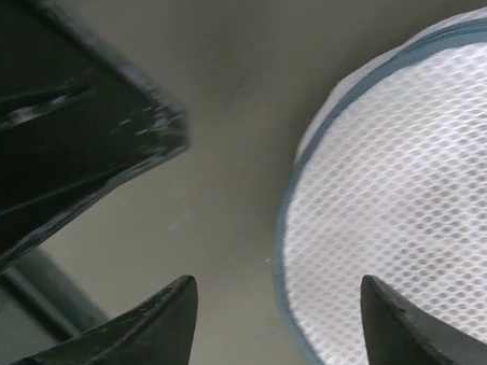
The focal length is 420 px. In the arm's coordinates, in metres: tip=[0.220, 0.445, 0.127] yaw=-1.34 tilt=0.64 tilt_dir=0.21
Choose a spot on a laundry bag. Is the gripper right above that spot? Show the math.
Laundry bag: at (464, 166)
Spot straight below the gripper: (278, 256)
Error right in the image: about 0.068 m
Error up in the image: about 0.041 m
Image right, in the arm's axes = (cos(yaw), sin(yaw)) = (cos(-1.34), sin(-1.34)) = (0.229, -0.973)
Image up, in the arm's axes = (-sin(yaw), cos(yaw)) = (0.973, 0.229)
Move = error right * image right + error up * image up = 0.068 * (0.229, -0.973) + 0.041 * (0.973, 0.229) = (0.055, -0.057) m
Goal = tip + move = (0.220, 0.445) + (0.055, -0.057) = (0.275, 0.388) m
Length of the move = sqrt(0.055^2 + (-0.057)^2) = 0.079 m
Lined up (within 0.02 m)? 0.079 >= 0.02, so no
